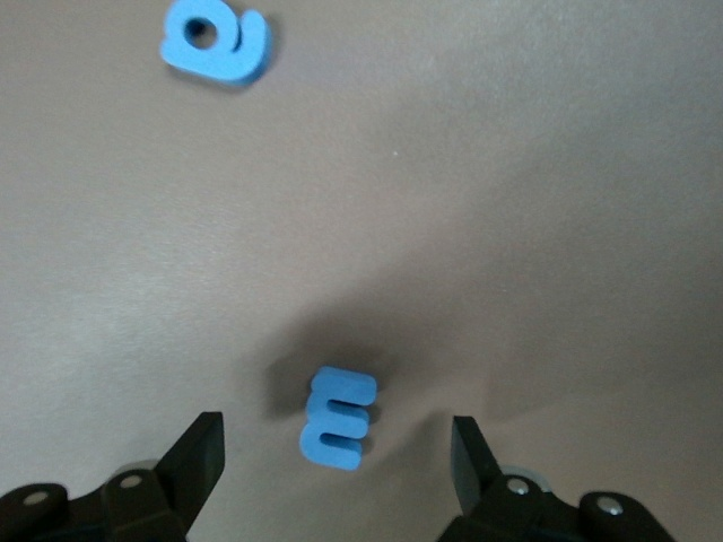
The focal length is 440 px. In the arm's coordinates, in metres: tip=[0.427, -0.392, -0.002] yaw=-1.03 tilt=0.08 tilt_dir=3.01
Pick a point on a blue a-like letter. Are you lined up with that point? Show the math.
Blue a-like letter: at (215, 42)
Going straight down, the gripper lands at: (337, 441)
Error right in the image ≈ -0.038 m
Error up in the image ≈ 0.143 m
Image right, in the arm's axes = (cos(yaw), sin(yaw)) = (cos(-1.03), sin(-1.03)) = (0.515, -0.857)
Image up, in the arm's axes = (-sin(yaw), cos(yaw)) = (0.857, 0.515)
Move = error right · image right + error up · image up = -0.038 · (0.515, -0.857) + 0.143 · (0.857, 0.515) = (0.103, 0.106) m
Target = tip + move = (0.427, -0.392) + (0.103, 0.106) = (0.530, -0.286) m
Distance to move = √(0.103² + 0.106²) = 0.148 m
Lined up (within 0.02 m)? 0.148 ≥ 0.02, so no
